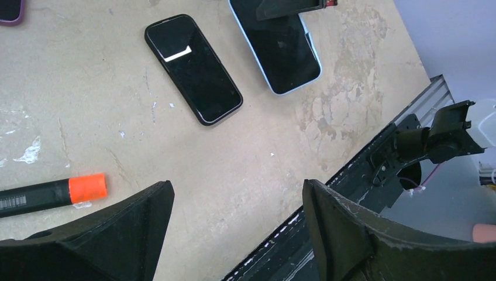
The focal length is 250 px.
How far does the arm still need to advance before the fingertips are even with the black-screened phone at (176, 40)? -> 246mm more.
How big is the sideways gap from the hand to the black-screened phone at (176, 40), and which way? -> Around 93mm to the left.
Do I correct left or right to get aligned with the black phone case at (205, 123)? -> It's left for the black phone case.
